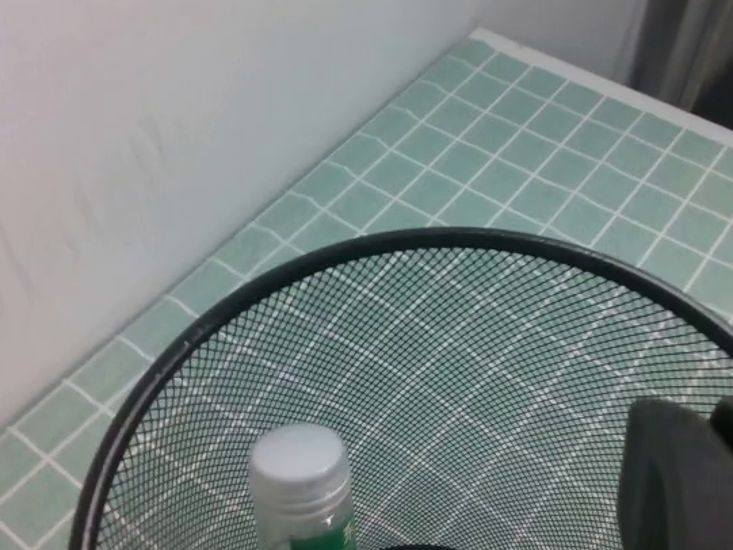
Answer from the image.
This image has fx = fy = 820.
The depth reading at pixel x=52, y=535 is 53 centimeters.
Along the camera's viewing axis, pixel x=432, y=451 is 49 centimeters out.
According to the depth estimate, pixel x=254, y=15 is 57 centimeters from the camera.
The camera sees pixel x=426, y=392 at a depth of 50 centimeters.
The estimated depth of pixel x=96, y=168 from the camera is 53 centimeters.
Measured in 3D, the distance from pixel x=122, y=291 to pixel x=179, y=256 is 5 centimeters.
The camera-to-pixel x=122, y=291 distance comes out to 60 centimeters.
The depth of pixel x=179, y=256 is 63 centimeters.
